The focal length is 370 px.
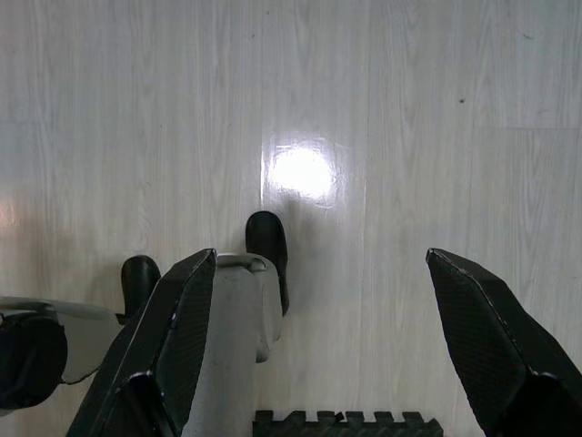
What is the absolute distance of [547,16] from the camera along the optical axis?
64.2 cm

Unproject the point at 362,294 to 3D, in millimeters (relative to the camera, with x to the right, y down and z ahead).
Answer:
(129, 149, 679)

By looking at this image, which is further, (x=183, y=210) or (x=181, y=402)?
(x=183, y=210)

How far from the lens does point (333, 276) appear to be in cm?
67.7

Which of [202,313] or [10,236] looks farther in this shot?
[10,236]

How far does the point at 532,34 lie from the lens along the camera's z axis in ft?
2.110

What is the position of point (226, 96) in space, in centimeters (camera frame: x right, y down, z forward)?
(-11.5, -20.4, 64.8)

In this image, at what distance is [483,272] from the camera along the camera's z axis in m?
0.088

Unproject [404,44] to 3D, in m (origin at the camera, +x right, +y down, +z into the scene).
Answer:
(0.195, -0.294, 0.642)

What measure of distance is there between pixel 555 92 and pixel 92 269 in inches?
35.03

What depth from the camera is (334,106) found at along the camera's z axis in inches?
25.75

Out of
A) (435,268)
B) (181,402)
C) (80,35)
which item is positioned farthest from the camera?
(80,35)

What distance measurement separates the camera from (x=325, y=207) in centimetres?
66.9

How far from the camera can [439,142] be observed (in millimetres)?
660

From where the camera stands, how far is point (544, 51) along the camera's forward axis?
2.117 ft

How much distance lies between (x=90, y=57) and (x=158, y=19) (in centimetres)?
13.7

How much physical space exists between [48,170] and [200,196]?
0.276 meters

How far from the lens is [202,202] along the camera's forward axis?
26.28 inches

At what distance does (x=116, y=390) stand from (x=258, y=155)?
61.3 cm

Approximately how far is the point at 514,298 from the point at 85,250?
2.405ft

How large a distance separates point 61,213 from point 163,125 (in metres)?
0.247

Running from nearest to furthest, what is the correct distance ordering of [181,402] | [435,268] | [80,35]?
[181,402] < [435,268] < [80,35]
